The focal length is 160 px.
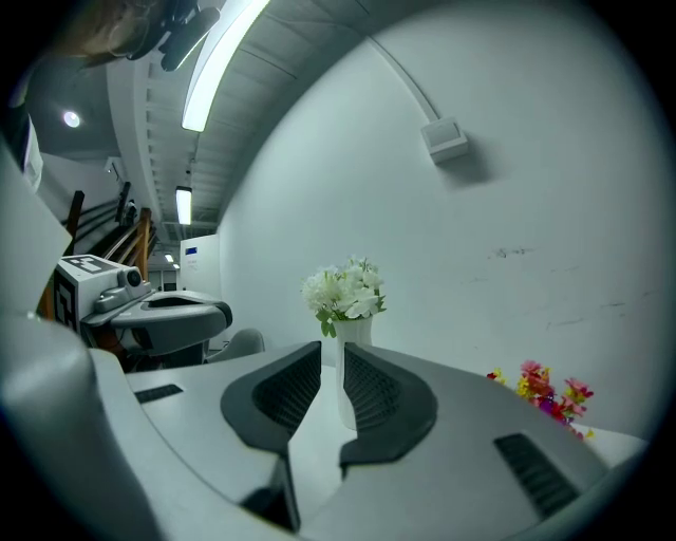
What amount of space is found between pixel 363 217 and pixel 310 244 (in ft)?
0.85

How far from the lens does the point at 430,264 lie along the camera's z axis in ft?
1.07

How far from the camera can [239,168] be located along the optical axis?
65.06 inches

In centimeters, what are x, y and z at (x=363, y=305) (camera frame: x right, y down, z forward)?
(3.5, 5.3, 22.5)

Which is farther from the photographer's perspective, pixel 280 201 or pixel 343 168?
pixel 280 201

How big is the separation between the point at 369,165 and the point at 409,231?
24.0 centimetres

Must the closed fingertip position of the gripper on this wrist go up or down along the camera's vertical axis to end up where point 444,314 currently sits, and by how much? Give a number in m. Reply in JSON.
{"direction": "down", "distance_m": 0.047}

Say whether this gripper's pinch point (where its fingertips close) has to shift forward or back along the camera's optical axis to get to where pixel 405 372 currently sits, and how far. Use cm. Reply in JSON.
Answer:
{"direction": "back", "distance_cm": 4.5}

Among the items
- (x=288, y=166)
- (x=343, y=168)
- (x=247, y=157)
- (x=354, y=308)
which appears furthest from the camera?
(x=247, y=157)

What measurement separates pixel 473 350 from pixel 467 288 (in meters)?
0.14

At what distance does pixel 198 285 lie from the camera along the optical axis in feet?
8.15

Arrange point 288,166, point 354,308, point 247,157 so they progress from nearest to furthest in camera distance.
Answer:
point 354,308
point 288,166
point 247,157

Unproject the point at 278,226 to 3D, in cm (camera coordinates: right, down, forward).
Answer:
(-32.4, -22.5, 80.0)

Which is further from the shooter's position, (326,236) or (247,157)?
(247,157)

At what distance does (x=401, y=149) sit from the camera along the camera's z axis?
341mm

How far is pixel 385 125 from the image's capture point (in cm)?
36.4

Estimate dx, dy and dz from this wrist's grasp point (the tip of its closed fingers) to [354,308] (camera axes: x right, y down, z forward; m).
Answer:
(0.029, 0.004, 0.121)

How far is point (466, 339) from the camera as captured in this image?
27.3cm

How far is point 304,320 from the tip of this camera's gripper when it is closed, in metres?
0.59

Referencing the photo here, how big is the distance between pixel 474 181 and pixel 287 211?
729mm

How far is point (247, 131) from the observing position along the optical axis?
4.368 ft

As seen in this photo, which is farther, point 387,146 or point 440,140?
point 387,146

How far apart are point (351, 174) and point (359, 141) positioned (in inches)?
4.80

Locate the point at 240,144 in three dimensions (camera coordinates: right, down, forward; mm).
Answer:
(-1218, -1537, 1476)

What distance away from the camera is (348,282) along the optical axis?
0.24 metres

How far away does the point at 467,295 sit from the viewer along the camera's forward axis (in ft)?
0.90

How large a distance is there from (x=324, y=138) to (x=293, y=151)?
0.876 ft
